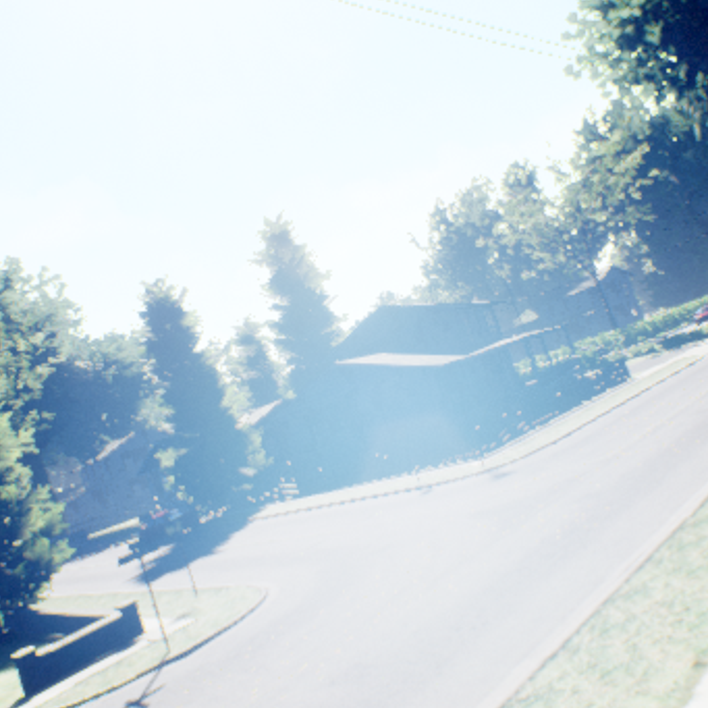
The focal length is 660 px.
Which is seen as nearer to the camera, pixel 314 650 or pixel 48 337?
pixel 314 650

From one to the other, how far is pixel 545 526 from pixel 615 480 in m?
2.96

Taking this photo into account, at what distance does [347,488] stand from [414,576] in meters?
18.9

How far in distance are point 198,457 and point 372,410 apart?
11.9 m

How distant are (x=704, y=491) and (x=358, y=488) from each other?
19855 millimetres

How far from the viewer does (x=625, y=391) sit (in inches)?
1292

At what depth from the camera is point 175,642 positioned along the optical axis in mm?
15297

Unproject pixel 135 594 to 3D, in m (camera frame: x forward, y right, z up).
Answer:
(23.65, -7.66, -8.46)

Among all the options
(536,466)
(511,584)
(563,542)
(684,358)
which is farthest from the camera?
(684,358)

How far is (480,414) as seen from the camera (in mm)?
44613

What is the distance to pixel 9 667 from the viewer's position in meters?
19.5

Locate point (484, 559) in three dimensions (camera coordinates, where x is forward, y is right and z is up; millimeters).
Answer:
(13628, 2669, -4177)

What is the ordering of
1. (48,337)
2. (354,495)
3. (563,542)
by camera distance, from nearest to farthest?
(563,542) → (354,495) → (48,337)

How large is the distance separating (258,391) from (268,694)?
66.7 meters

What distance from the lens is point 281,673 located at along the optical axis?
1127cm

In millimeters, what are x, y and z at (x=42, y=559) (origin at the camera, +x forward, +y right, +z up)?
(24330, -11268, -7430)

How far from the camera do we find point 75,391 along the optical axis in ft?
236

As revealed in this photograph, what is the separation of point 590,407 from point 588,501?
16.9m

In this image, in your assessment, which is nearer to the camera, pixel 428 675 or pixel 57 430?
pixel 428 675

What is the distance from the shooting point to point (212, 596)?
18788mm

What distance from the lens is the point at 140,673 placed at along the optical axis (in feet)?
45.5

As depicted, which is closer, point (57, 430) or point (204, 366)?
point (204, 366)

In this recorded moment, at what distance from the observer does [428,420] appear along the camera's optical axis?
38.1m
